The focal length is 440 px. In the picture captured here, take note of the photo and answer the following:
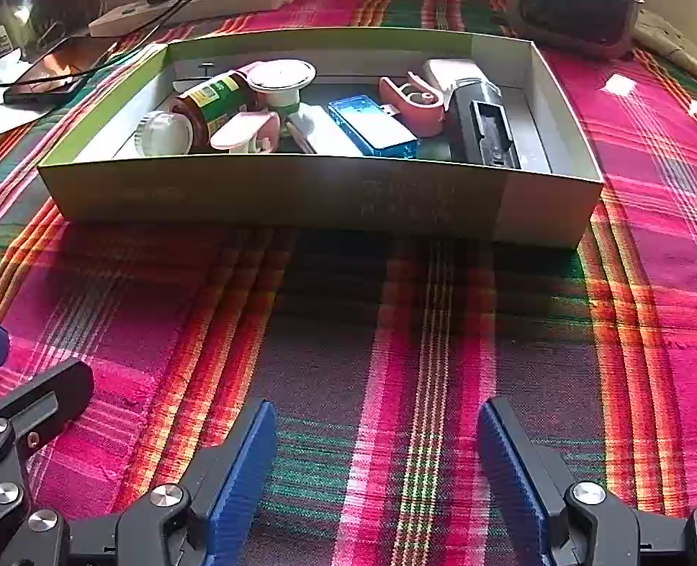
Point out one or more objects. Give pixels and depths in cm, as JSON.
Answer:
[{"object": "box", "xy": [304, 192], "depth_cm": 16.2}]

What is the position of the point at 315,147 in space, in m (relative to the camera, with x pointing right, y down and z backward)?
(-0.015, -0.060, -0.191)

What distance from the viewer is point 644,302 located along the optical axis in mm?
144

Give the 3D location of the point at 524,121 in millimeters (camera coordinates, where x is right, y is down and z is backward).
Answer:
(98, -92, -225)

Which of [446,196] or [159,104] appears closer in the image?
[446,196]

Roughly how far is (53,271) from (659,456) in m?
0.25

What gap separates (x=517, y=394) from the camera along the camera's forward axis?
127 millimetres

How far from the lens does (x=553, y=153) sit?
194mm

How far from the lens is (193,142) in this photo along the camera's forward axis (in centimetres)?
21.3

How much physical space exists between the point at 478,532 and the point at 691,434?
8.2cm

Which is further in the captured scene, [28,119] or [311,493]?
[28,119]

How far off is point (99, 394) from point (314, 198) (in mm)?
106

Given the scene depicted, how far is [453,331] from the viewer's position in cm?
14.3

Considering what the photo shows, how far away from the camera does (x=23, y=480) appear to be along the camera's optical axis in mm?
76

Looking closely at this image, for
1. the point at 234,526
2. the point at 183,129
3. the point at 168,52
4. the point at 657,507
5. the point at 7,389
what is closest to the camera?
the point at 234,526

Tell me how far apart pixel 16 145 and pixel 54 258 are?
0.602 ft

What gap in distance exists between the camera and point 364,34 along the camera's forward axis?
0.793ft

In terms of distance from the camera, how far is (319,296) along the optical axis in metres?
0.15
